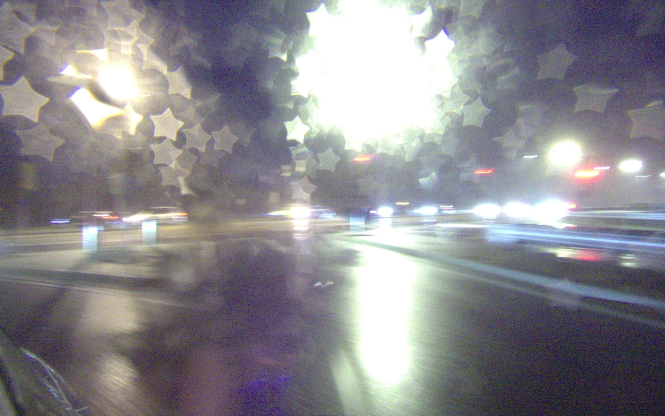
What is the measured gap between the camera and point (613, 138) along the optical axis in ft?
72.8

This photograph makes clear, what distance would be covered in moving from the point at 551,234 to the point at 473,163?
51.3ft

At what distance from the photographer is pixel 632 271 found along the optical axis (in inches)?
226

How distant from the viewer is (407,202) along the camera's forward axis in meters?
68.2

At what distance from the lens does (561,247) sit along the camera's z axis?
6.68 metres

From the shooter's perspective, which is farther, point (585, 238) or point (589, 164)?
point (589, 164)

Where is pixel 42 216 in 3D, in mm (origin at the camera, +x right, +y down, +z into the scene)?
(-30633, 1060, 37147)

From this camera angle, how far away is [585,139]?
23.1 metres

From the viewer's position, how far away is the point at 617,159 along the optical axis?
22182 mm

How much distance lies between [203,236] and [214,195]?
36076mm

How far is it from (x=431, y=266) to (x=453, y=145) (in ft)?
52.2

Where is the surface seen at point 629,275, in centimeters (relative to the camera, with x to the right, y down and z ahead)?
(487, 107, 557)

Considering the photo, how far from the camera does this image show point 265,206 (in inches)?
1956

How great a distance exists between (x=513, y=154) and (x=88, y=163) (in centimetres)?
1915

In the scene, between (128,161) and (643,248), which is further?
(128,161)

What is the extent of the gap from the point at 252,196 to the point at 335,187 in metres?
13.2

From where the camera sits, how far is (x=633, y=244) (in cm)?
533

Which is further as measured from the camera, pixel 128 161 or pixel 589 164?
pixel 589 164

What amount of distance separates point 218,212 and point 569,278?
157 feet

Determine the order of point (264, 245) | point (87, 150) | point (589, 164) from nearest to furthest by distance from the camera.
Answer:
point (87, 150) < point (264, 245) < point (589, 164)

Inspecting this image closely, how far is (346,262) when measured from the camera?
886 cm

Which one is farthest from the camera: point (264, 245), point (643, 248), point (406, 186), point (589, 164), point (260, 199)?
point (406, 186)

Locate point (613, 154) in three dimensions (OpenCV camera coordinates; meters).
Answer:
(18.36, -3.27, 22.20)
